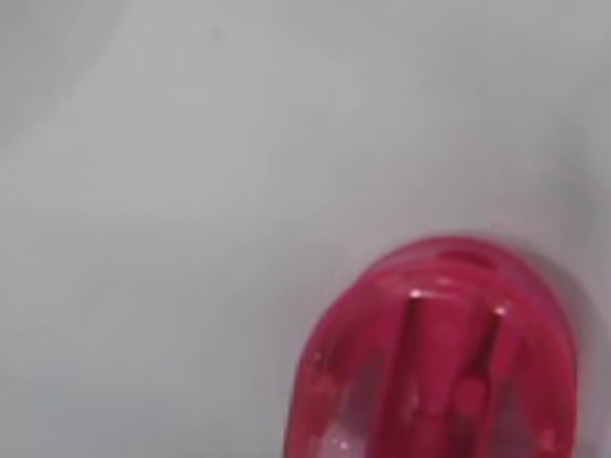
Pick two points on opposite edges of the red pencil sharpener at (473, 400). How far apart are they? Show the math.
Physical size ≈ 3.6 cm
Edge pixels: (299, 365), (573, 420)
Size in pixels = sqrt((573 - 299)^2 + (420 - 365)^2) = 279 px
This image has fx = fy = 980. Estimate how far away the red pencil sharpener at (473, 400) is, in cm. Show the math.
Distance = focal length * physical size / size in pixels = 980 * 3.6 / 279 = 12.6 cm
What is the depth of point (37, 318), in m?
0.149
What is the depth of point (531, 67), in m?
0.129
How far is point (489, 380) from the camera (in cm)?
12.3
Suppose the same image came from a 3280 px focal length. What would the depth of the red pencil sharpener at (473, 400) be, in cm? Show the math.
Distance = focal length * physical size / size in pixels = 3280 * 3.6 / 279 = 42.3 cm
